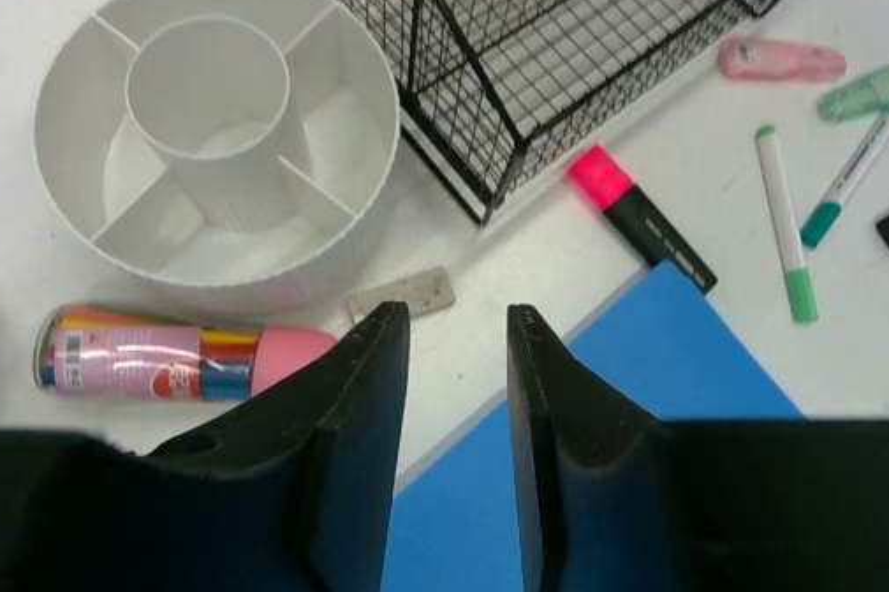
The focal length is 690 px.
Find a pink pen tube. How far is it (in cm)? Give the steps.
Pixel: (180, 355)
Endpoints: (179, 400), (187, 327)
Size in the image = sqrt((187 - 179)^2 + (400 - 327)^2) = 73 px
Real size ≈ 3.3 cm
Distance from the camera = focal length * real size / size in the image = 690 * 3.3 / 73 = 31.2 cm
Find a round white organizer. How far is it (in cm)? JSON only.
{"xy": [215, 125], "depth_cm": 30.0}
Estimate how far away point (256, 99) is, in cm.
29.7
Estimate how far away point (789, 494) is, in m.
0.032
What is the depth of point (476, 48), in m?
0.414
